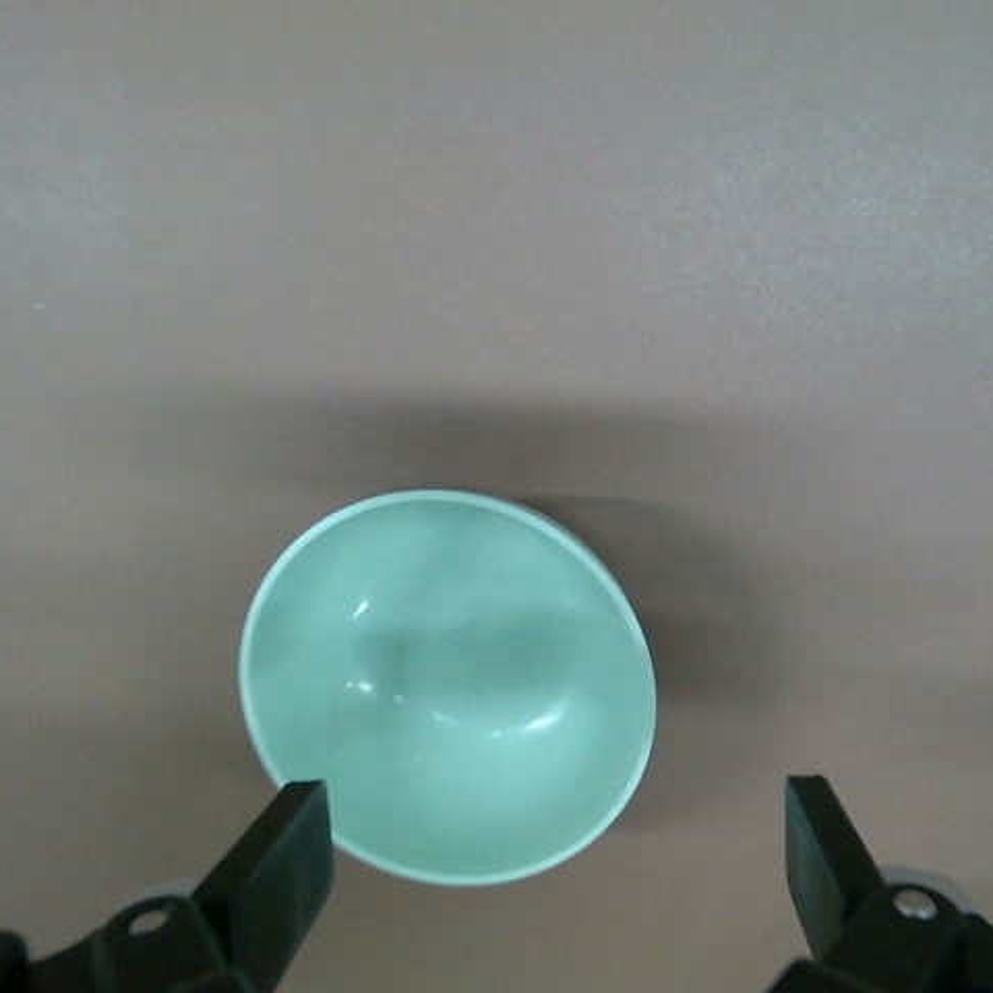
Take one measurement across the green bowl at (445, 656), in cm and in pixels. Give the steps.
Physical size ≈ 13.7 cm
Edges: (241, 687), (654, 687)
Size in the image = 654 - 241 = 413 px
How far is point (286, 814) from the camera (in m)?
0.135
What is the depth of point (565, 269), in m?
0.270
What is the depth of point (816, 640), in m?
0.290
